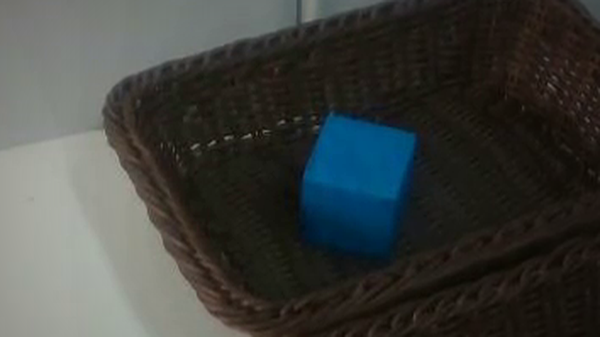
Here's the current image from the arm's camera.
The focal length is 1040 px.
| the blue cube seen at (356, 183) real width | 5.4 cm. |
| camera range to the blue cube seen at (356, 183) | 52.5 cm. |
